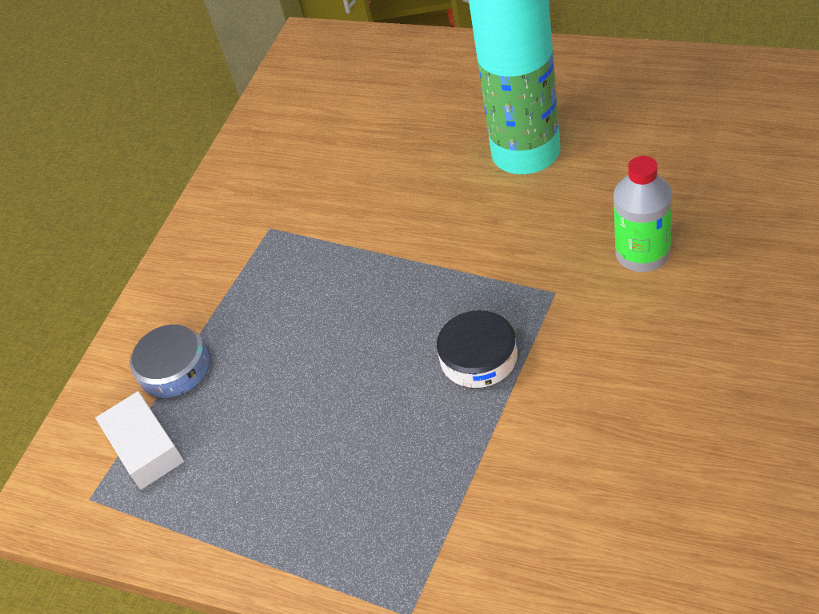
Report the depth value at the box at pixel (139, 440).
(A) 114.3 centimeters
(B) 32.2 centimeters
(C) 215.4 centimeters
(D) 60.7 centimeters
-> A
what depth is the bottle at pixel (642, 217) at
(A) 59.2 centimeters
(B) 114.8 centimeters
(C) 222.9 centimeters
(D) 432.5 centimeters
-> B
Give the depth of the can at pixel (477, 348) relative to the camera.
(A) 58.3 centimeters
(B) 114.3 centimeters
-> B
